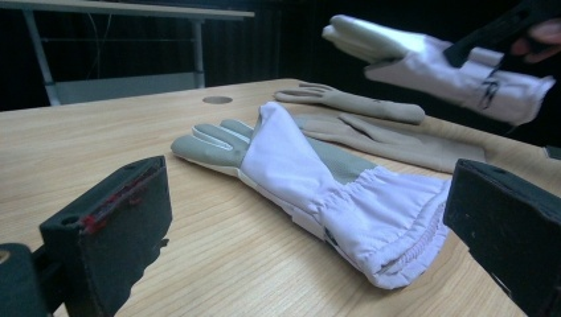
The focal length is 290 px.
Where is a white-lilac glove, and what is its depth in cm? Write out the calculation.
Pixel: (502, 94)
Endpoints: (324, 30), (541, 100)
Apparent size = √((541 − 324)² + (100 − 30)²) = 228 px
Actual size ≈ 24.8 cm
Depth = focal length × actual size ÷ apparent size = 290 × 24.8 ÷ 228 = 31.5 cm
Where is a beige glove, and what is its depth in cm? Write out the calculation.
Pixel: (312, 93)
Endpoints: (284, 90), (424, 114)
Apparent size = √((424 − 284)² + (114 − 90)²) = 142 px
Actual size ≈ 23.1 cm
Depth = focal length × actual size ÷ apparent size = 290 × 23.1 ÷ 142 = 47.2 cm
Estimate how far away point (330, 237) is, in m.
0.17
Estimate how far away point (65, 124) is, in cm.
35.0
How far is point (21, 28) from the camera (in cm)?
99.1
